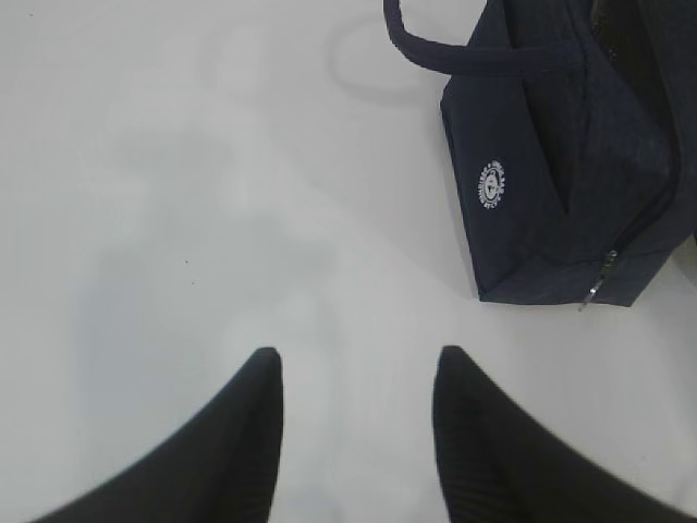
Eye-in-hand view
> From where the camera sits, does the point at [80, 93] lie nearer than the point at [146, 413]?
no
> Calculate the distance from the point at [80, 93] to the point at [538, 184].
43.0 centimeters
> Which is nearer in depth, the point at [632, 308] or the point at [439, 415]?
the point at [439, 415]
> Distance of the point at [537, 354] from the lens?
40.5 centimeters
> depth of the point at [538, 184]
34.0 centimeters
